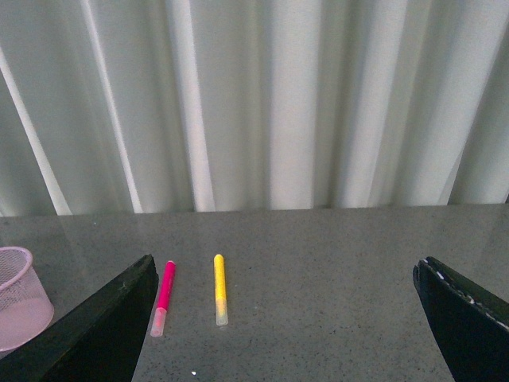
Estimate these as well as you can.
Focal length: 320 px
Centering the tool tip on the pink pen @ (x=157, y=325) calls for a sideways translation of 13.6 cm to the left.
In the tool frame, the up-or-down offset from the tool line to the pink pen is 28.5 cm down.
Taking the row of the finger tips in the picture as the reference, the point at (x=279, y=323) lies below it.
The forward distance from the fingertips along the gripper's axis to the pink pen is 19.5 cm.
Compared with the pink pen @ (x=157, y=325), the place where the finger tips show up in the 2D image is higher.
